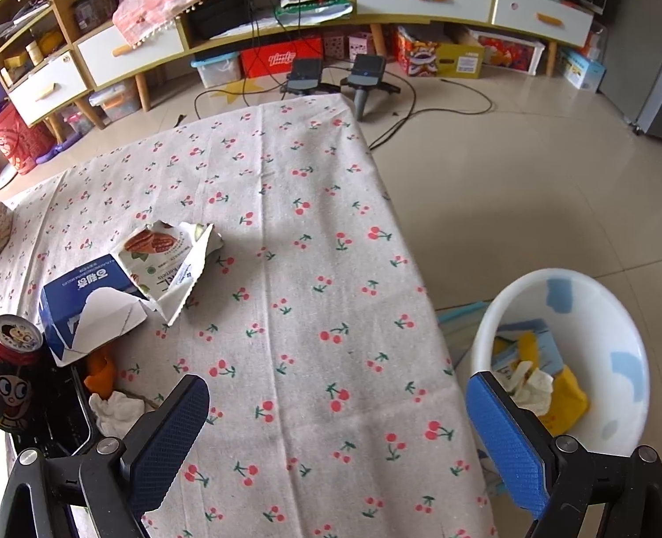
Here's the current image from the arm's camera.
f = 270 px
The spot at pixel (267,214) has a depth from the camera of 25.5 cm.
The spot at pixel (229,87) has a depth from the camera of 95.9 cm.
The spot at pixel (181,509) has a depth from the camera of 14.9 cm.
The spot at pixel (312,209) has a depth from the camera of 25.6 cm.
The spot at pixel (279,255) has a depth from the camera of 23.5 cm.
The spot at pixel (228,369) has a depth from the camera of 19.6 cm.
